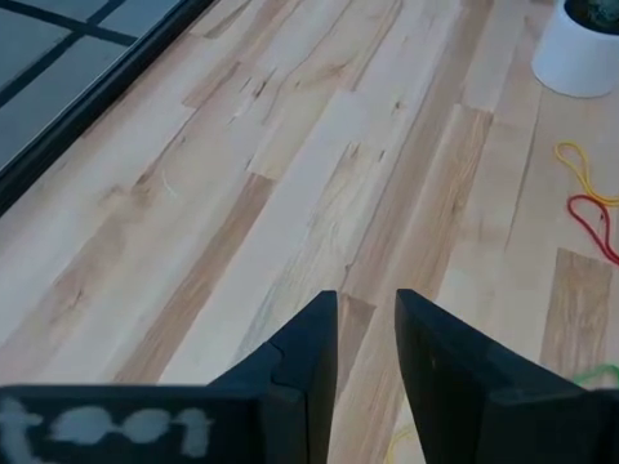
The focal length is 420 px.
Please report how much more distance separates the camera from point column 289, row 188 than from point column 338, row 405. (Unit: cm) Roughly is fine. Just the number.
11
How far apart are point column 338, row 405 and point column 592, row 334 in real space, point to point? (Unit: cm) Roughly is fine. Just the number.
21
Please identify which of point column 373, row 374 and point column 265, row 276 is nearest the camera.
point column 373, row 374
Estimate the camera's range to point column 80, row 306. (Unit: cm) Roughly is fine. Just the number.
36
Camera distance of point column 81, row 196? (Unit: cm) Roughly is fine. Just the number.
42
What distance separates point column 592, row 334 from the camera? (Unit: cm) Roughly is fine. Just the number.
32
